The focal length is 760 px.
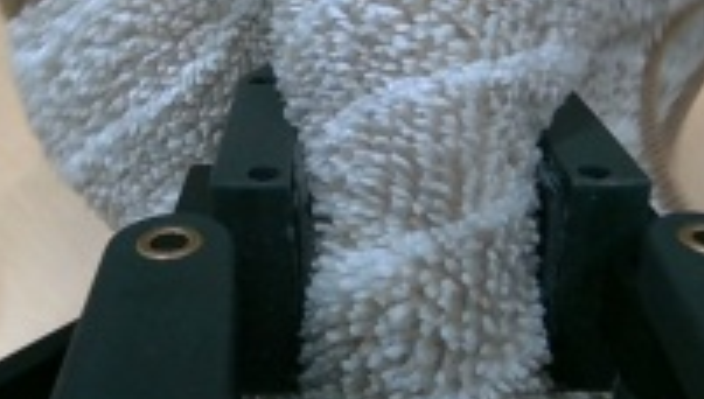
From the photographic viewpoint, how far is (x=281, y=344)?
0.085 m

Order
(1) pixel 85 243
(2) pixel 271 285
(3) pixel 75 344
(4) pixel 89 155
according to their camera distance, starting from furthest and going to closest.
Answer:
(1) pixel 85 243
(4) pixel 89 155
(2) pixel 271 285
(3) pixel 75 344

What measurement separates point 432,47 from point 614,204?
0.026 m

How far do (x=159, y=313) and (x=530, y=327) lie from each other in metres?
0.042

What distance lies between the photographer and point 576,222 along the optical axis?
0.081 m

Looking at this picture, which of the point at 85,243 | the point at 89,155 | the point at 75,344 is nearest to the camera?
the point at 75,344

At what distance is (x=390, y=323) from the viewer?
84 millimetres

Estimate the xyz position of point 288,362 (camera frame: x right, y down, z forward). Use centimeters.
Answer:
(-0.7, 1.8, 8.6)

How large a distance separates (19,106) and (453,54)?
0.125 meters

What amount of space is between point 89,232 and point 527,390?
10.5 centimetres

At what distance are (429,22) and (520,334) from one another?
36 mm

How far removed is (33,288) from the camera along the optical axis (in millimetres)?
154

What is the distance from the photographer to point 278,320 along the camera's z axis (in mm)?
84

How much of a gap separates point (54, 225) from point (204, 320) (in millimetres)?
106

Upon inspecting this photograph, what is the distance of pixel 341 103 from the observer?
8.7 centimetres

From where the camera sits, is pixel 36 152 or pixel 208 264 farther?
pixel 36 152

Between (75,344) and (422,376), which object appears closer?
(75,344)

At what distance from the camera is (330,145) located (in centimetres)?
8.7

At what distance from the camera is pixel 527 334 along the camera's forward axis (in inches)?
3.42

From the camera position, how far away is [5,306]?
6.01 inches

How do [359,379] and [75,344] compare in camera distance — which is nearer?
[75,344]

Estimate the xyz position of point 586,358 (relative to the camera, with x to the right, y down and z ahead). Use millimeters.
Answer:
(27, 18, 88)

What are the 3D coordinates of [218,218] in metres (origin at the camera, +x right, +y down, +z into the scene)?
(-0.014, 0.002, 0.081)
